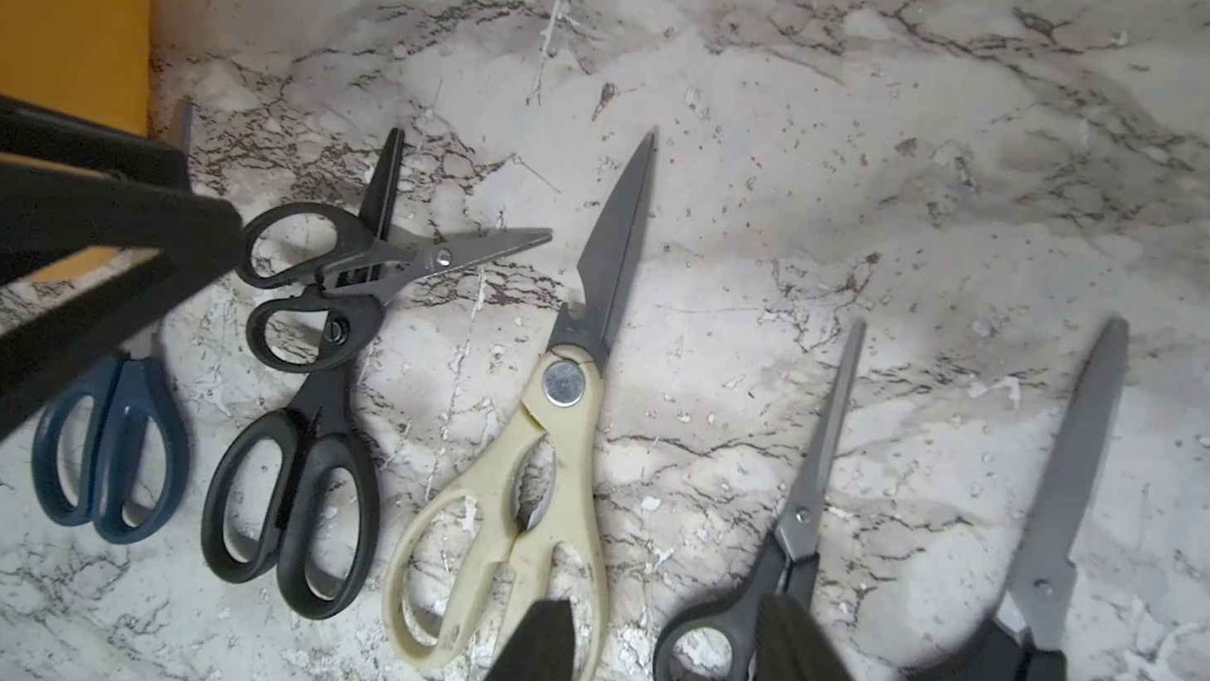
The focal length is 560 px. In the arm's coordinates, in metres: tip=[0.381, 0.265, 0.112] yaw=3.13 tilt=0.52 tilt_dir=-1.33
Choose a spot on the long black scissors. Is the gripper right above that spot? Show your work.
Long black scissors: pixel (308, 427)
Going straight down, the gripper lands at: (694, 485)
Error right in the picture: about -0.147 m
Error up in the picture: about 0.016 m
Picture right, in the arm's axes = (cos(yaw), sin(yaw)) = (cos(3.13), sin(3.13)) = (-1.000, 0.012)
Picture up, in the arm's axes = (-sin(yaw), cos(yaw)) = (-0.012, -1.000)
Move = error right * picture right + error up * picture up = -0.147 * (-1.000, 0.012) + 0.016 * (-0.012, -1.000) = (0.147, -0.018) m
New position = tip + move = (0.381, 0.265) + (0.147, -0.018) = (0.528, 0.247) m
Length of the move = sqrt(0.147^2 + (-0.018)^2) = 0.148 m
Lined up (within 0.02 m)? 0.148 >= 0.02, so no
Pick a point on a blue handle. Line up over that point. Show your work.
Blue handle: pixel (142, 398)
Going straight down, the gripper lands at: (694, 485)
Error right in the picture: about -0.220 m
Error up in the picture: about 0.024 m
Picture right, in the arm's axes = (cos(yaw), sin(yaw)) = (cos(3.13), sin(3.13)) = (-1.000, 0.012)
Picture up, in the arm's axes = (-sin(yaw), cos(yaw)) = (-0.012, -1.000)
Move = error right * picture right + error up * picture up = -0.220 * (-1.000, 0.012) + 0.024 * (-0.012, -1.000) = (0.220, -0.027) m
New position = tip + move = (0.381, 0.265) + (0.220, -0.027) = (0.601, 0.238) m
Length of the move = sqrt(0.220^2 + (-0.027)^2) = 0.222 m
Already lined up (within 0.02 m)? 0.222 >= 0.02, so no
